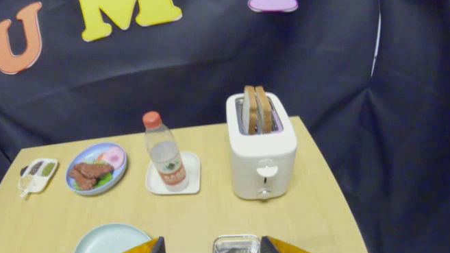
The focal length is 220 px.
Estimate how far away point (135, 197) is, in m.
0.492
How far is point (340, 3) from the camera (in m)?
0.493
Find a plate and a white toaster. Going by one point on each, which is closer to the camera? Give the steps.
Plate: pixel (111, 238), depth: about 39.1 cm
White toaster: pixel (264, 151), depth: about 34.9 cm
Compare the depths: 34.9 < 39.1
Closer: white toaster
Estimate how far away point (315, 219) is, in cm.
39.1
